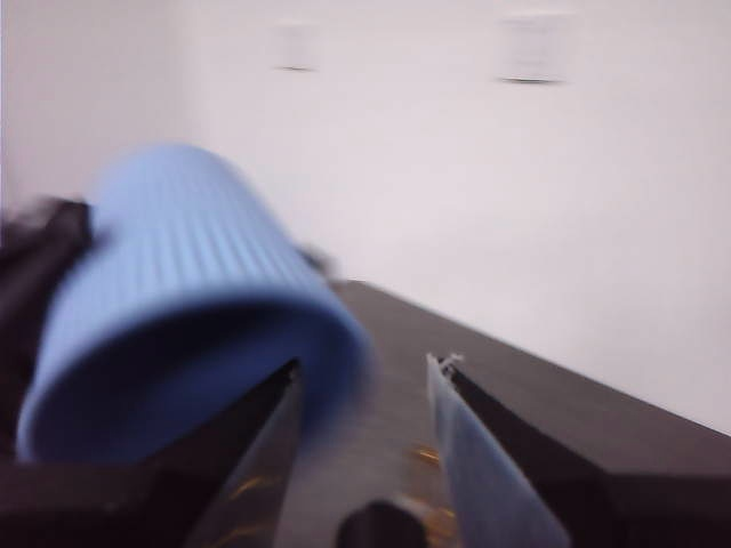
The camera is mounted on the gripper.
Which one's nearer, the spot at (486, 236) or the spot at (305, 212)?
The spot at (486, 236)
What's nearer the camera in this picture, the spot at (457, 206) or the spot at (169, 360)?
The spot at (169, 360)
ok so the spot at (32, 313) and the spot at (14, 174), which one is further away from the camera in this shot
The spot at (14, 174)
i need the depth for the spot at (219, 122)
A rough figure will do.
136 cm
